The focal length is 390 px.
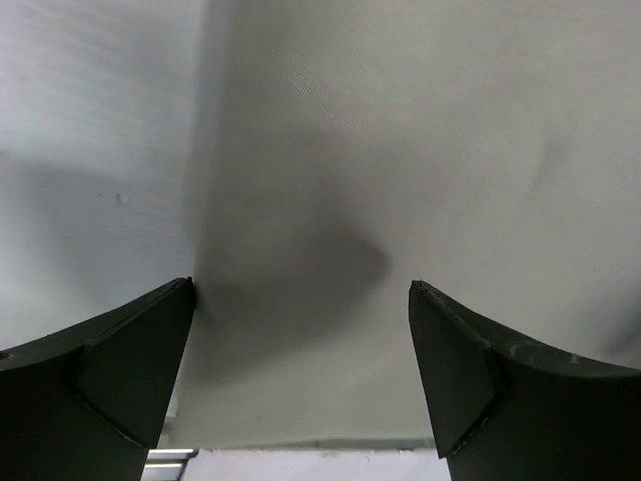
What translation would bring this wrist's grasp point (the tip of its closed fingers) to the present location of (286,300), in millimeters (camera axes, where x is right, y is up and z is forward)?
(-6, -9, 30)

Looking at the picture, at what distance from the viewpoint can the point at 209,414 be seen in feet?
0.738

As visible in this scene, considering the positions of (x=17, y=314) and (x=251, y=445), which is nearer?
(x=17, y=314)

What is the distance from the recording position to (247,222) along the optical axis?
150 millimetres

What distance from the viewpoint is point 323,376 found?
223mm

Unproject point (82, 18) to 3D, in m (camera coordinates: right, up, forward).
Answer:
(-0.060, 0.059, 0.101)

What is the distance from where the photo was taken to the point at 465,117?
141 mm

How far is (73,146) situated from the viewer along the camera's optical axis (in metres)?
0.120

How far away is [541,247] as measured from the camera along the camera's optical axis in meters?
0.192

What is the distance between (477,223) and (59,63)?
0.534 feet

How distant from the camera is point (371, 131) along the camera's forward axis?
137 millimetres

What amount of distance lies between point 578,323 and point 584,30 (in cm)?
18.2

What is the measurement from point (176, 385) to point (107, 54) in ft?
0.517

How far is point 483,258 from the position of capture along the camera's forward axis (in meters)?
0.189

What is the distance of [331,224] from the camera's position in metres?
0.158

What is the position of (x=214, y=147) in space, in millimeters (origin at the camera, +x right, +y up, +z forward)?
(-32, 32, 129)

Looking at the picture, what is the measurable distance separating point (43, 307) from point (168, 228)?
6.3 centimetres

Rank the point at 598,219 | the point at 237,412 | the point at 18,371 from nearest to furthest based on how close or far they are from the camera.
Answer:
the point at 18,371
the point at 598,219
the point at 237,412

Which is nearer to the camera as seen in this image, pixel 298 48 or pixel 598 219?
pixel 298 48

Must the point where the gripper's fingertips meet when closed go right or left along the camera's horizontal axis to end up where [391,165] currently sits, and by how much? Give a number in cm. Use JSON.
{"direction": "right", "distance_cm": 3.5}

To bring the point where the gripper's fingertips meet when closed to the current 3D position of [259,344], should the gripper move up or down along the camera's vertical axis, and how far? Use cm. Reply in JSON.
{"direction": "down", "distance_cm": 3.3}

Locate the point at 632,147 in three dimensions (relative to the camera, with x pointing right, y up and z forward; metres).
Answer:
(0.136, 0.041, 0.165)

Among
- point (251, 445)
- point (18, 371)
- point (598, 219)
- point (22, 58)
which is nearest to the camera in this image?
point (18, 371)

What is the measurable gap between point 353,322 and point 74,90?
15.0 centimetres

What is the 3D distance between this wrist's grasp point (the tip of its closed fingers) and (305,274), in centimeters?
2.3

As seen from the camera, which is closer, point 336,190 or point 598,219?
point 336,190

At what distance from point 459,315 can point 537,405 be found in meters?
0.043
